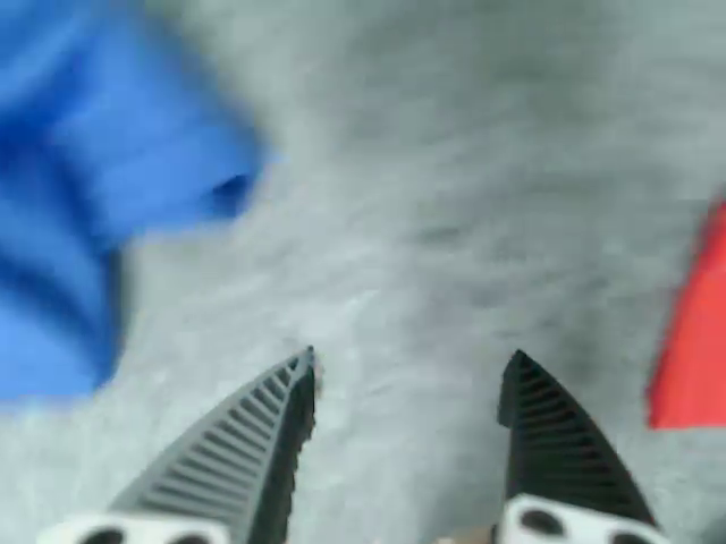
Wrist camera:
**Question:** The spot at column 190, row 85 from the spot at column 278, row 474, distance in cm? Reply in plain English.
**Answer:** roughly 12.3 cm

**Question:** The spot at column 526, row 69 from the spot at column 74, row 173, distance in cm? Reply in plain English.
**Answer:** roughly 15.3 cm

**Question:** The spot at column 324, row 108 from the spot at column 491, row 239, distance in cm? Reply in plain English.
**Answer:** roughly 7.8 cm

